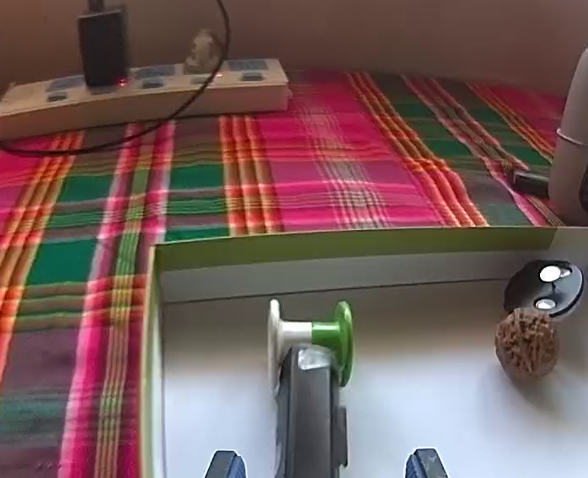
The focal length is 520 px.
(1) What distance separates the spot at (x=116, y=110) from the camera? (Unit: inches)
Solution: around 15.8 in
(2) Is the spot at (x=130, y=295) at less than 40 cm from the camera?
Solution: yes
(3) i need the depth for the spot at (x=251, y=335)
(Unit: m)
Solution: around 0.224 m
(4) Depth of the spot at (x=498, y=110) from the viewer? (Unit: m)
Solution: around 0.492 m
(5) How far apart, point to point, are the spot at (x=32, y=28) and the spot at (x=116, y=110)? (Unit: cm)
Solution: around 17.7 cm
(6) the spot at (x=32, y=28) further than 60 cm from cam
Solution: no
